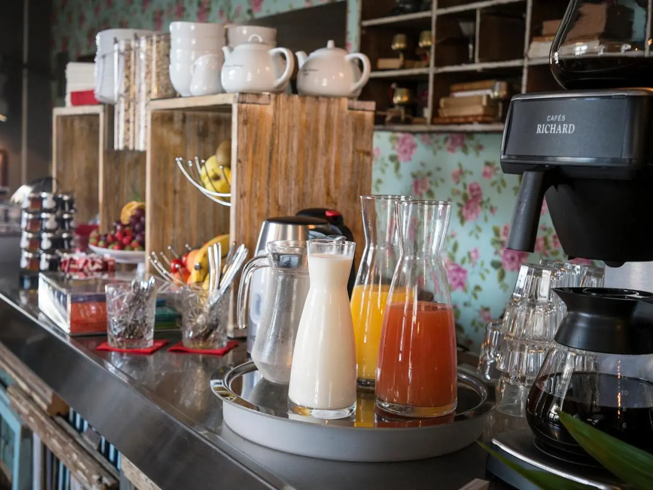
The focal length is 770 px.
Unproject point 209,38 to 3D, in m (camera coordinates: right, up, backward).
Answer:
(-0.28, 0.49, -1.80)

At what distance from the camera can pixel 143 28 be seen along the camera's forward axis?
168 inches

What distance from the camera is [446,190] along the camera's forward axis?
2.65 metres

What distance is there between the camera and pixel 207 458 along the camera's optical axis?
93 cm

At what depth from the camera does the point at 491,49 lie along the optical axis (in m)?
2.23

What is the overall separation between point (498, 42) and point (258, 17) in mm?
1321

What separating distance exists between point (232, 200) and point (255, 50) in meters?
0.30

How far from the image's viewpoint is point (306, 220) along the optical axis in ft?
4.41

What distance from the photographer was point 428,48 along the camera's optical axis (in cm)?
246

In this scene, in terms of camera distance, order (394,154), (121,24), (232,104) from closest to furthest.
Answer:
(232,104) → (394,154) → (121,24)

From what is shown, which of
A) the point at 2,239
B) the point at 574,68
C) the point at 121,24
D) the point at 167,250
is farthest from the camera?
the point at 121,24

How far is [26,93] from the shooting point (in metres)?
5.33

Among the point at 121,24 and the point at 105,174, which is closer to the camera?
the point at 105,174

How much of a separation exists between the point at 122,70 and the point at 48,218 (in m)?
0.47

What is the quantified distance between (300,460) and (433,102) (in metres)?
1.68

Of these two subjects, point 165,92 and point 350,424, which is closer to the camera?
point 350,424

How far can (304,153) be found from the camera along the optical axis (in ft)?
5.14

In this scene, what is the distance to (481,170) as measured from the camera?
8.24 ft

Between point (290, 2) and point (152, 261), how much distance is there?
1679 millimetres

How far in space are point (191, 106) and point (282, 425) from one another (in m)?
0.98

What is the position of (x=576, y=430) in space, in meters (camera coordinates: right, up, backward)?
(0.17, -0.13, -0.54)

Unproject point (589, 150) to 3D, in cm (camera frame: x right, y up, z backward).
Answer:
(26, 9, -76)

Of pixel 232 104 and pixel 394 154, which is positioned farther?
pixel 394 154
